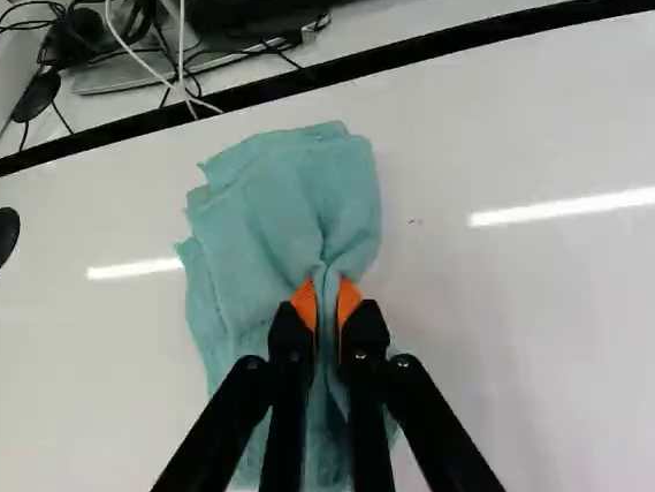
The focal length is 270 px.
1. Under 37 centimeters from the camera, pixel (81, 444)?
Yes.
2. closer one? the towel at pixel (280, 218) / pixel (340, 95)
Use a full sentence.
Comparing how far the towel at pixel (280, 218) and pixel (340, 95) are from the camera, the nearer is the towel at pixel (280, 218).
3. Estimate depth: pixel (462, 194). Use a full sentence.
Looking through the camera, pixel (462, 194) is about 21.8 centimeters away.
